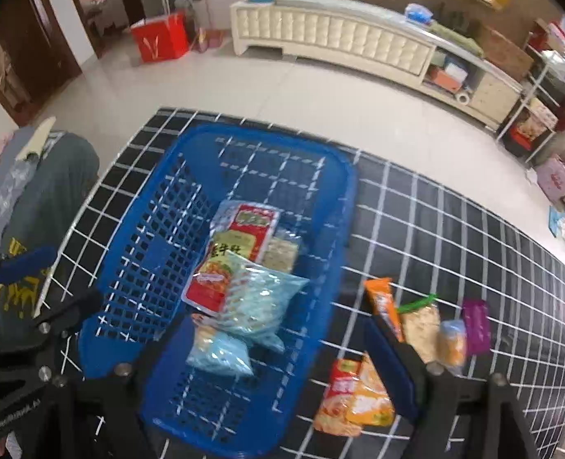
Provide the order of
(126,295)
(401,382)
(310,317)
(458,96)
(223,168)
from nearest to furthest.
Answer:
(401,382) < (310,317) < (126,295) < (223,168) < (458,96)

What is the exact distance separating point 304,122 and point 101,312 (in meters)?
1.040

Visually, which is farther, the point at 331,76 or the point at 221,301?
the point at 331,76

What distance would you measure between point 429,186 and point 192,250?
1.188 feet

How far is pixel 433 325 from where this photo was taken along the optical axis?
24.9 cm

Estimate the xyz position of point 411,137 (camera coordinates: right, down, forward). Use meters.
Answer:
(0.597, -0.439, 1.001)

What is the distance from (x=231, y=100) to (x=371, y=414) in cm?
126.9

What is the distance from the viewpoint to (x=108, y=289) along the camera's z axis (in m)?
0.164

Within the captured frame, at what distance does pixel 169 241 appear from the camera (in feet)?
0.799

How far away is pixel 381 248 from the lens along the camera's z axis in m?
0.305

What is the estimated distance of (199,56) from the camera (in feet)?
4.404

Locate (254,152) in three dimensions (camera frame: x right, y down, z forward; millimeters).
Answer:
(-41, -115, 363)

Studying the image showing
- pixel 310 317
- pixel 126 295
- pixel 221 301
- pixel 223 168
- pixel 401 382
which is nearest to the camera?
pixel 401 382

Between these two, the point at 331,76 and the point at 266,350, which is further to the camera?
the point at 331,76

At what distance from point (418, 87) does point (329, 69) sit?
52.0cm

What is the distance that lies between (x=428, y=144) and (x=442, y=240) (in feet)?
2.997

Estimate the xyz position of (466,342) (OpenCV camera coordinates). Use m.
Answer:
(0.245, 0.143, 0.240)

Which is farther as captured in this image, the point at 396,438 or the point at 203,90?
the point at 203,90

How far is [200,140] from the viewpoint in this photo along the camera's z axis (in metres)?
0.230

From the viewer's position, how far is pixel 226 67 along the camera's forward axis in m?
1.245

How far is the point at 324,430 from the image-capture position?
8.03 inches

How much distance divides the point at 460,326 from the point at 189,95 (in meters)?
1.424

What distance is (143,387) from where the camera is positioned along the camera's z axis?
0.059 meters
